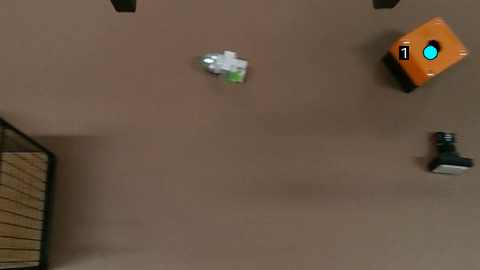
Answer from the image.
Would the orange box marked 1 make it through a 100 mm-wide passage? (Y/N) Y
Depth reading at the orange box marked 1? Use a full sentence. From the viewpoint of this photo, the orange box marked 1 is 573 mm away.
